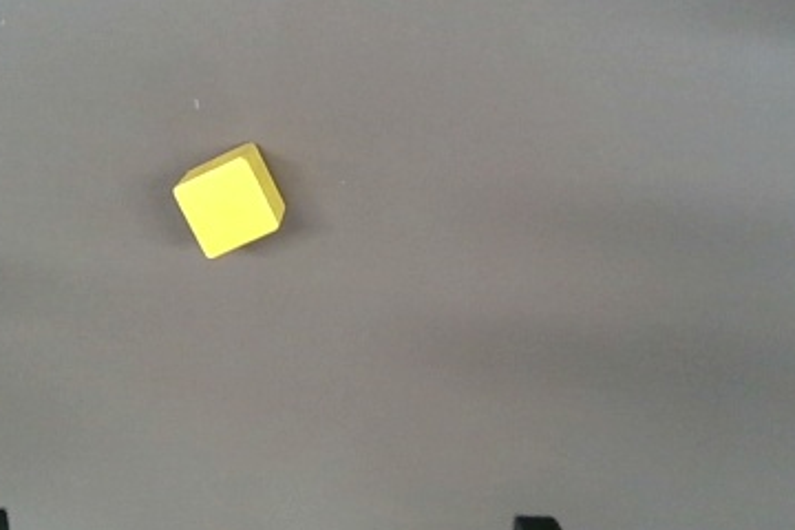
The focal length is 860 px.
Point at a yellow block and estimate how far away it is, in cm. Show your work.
Location: (228, 199)
Opposite edges: (189, 221), (273, 181)
Size in the image = sqrt((273 - 189)^2 + (221 - 181)^2) = 93 px
Actual size: about 5.6 cm
Depth = focal length * actual size / size in the image = 860 * 5.6 / 93 = 51.8 cm
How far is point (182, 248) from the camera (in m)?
0.575
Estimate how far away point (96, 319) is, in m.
0.592
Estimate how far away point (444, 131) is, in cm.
54.8
